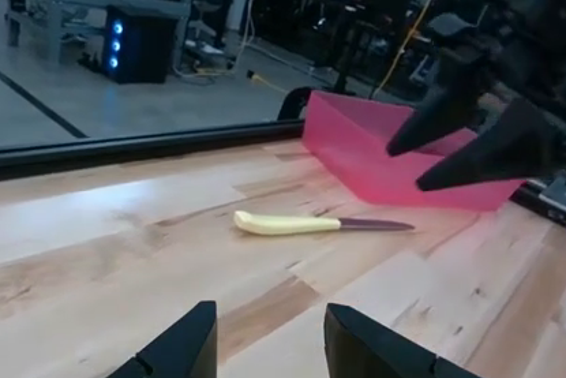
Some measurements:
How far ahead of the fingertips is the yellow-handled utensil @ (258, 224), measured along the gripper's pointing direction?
25.5 cm from the fingertips.
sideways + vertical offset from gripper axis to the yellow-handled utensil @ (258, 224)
You'd move 1.2 cm right and 5.5 cm down.
